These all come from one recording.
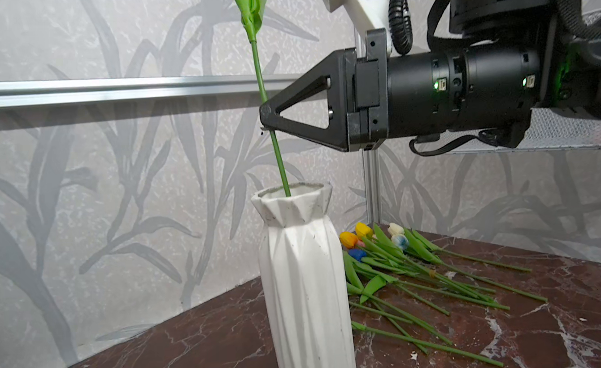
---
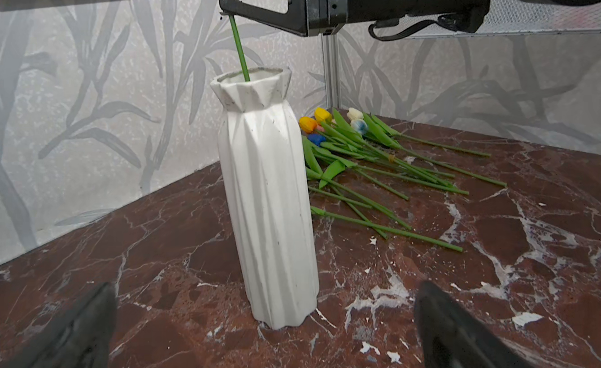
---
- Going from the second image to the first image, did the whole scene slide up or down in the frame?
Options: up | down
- down
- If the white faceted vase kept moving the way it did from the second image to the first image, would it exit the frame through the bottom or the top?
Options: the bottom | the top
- the bottom
